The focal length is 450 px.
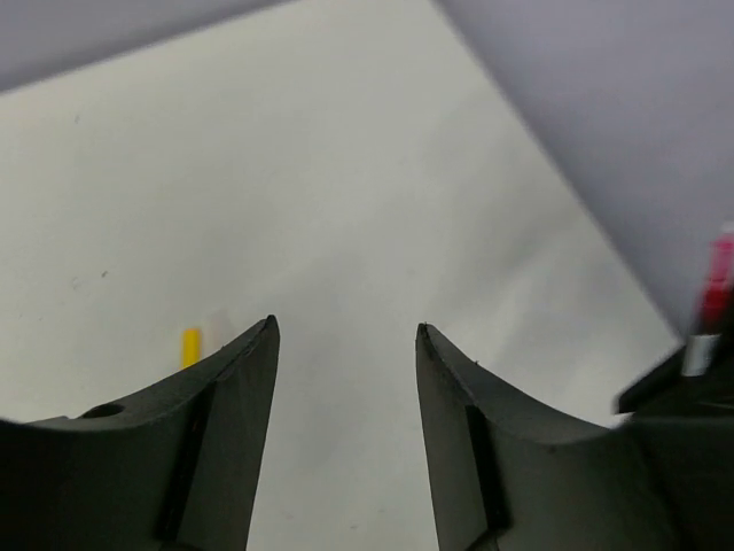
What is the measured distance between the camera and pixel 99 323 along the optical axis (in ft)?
1.034

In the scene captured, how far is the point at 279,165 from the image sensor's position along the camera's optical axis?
417mm

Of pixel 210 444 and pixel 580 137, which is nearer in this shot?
pixel 210 444

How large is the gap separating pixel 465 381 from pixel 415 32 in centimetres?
57.1

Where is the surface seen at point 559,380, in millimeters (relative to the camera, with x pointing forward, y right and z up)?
(498, 216, -114)

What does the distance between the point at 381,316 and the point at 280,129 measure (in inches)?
7.99

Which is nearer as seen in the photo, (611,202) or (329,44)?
(329,44)

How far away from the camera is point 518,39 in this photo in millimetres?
575

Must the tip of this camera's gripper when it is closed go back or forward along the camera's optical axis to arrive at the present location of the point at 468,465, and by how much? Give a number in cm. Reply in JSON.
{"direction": "back", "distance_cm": 7.3}

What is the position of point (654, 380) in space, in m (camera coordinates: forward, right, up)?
(0.247, 0.161, -0.057)

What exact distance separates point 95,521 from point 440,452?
6.9 centimetres

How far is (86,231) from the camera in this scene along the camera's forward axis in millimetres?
328

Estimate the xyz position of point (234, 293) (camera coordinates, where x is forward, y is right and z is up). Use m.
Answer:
(0.364, -0.106, -0.012)

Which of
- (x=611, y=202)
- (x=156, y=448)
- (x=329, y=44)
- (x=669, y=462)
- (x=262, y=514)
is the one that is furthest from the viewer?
(x=611, y=202)

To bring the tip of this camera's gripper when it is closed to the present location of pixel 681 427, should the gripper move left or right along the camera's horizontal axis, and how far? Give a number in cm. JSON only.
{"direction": "right", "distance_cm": 3.1}

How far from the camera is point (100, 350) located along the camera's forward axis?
1.019 ft

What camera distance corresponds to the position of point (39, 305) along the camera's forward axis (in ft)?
0.991

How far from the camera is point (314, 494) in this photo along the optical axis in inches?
13.68

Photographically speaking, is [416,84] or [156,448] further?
[416,84]

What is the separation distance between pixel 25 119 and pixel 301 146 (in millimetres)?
217

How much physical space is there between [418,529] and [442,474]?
12.81 inches

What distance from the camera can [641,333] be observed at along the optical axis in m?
0.591

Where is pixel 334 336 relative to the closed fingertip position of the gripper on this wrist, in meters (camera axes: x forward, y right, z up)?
(0.243, -0.021, -0.033)

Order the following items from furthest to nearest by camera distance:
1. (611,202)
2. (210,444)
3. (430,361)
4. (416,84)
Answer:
(611,202) > (416,84) > (430,361) > (210,444)

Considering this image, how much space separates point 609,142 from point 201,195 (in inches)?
19.90

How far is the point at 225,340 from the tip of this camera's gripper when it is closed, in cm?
22.8

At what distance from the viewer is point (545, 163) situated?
0.602 metres
